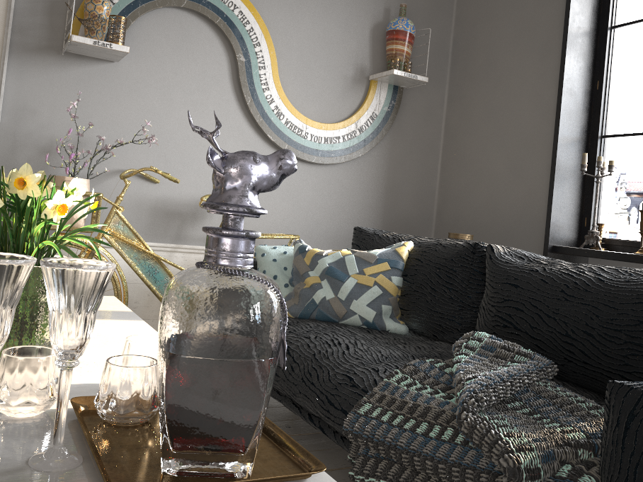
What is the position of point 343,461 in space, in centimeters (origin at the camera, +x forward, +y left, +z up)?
(217, -7, -74)

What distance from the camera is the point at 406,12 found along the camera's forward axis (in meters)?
3.75

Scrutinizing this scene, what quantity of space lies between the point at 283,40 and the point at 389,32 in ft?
2.20

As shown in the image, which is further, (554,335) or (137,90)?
(137,90)

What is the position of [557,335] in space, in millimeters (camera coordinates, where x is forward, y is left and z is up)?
(1800, -668, -265)

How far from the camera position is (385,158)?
3908 millimetres

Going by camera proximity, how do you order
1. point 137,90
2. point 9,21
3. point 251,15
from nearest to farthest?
point 9,21
point 137,90
point 251,15

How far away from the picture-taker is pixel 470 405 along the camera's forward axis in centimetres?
137

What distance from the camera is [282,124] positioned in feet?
11.5

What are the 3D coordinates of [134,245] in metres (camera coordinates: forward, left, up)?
(3.00, 0.89, -0.02)

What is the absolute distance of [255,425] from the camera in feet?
2.35

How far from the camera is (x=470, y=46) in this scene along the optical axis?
3.92 m

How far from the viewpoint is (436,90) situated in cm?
406

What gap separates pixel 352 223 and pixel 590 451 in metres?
2.69

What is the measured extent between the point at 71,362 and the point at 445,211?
3508 mm

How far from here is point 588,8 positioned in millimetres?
3278

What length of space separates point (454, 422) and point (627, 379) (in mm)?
536

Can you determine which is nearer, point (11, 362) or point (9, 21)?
point (11, 362)

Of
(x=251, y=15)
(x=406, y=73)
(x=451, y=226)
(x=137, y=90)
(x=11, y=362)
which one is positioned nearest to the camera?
(x=11, y=362)

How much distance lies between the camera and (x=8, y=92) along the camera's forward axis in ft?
9.40

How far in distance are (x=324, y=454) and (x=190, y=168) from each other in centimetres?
171

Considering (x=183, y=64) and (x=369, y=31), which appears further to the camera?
(x=369, y=31)

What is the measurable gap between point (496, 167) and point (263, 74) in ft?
4.78
